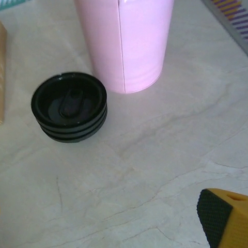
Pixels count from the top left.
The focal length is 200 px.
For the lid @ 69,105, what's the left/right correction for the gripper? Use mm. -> 34mm to the left
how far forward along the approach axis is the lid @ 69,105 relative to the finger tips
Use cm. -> Approximately 17.0cm
